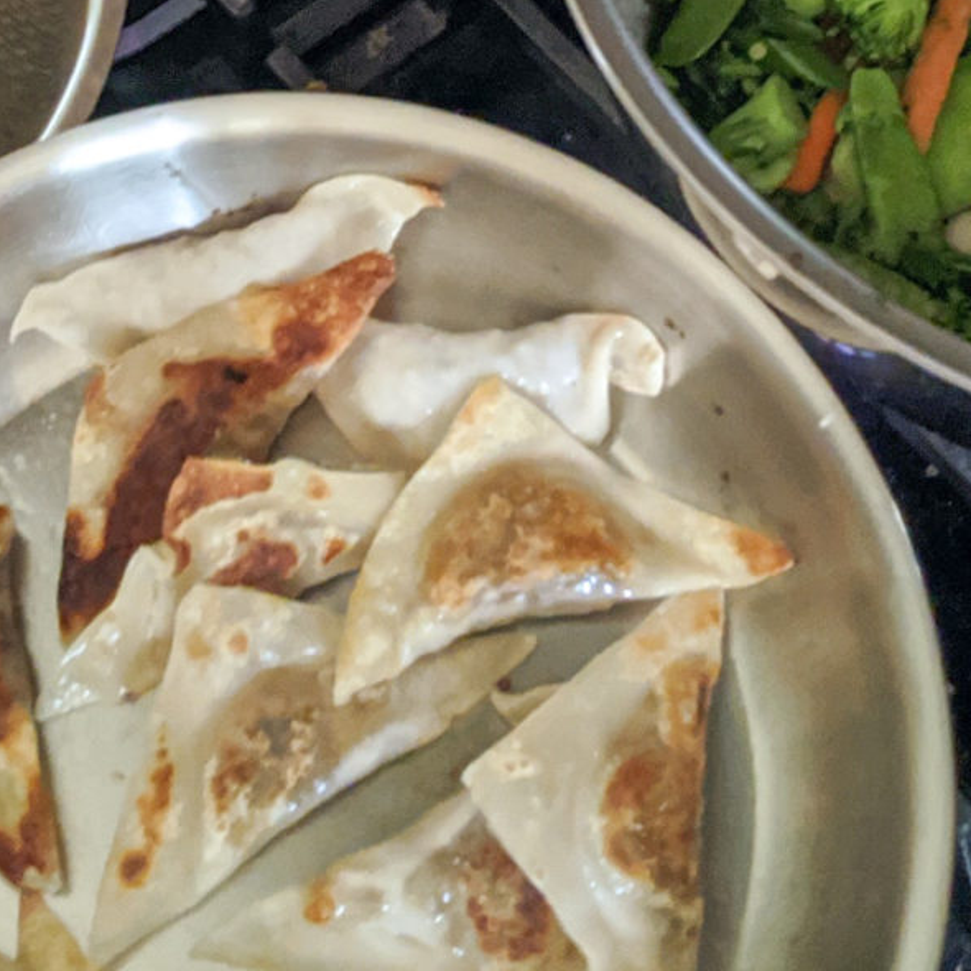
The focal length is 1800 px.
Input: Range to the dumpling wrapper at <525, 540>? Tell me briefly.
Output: It's roughly 435 mm from the lens.
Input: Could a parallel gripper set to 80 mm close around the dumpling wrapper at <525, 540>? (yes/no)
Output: Yes
